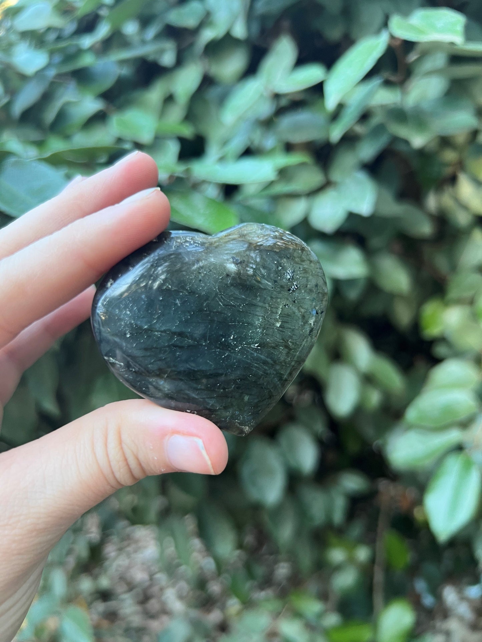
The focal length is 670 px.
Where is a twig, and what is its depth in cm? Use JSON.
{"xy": [380, 546], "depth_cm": 46.5}
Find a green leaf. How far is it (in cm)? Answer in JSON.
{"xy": [244, 168], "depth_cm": 30.4}
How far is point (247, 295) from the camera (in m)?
0.279
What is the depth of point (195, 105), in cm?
36.4
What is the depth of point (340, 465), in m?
0.480
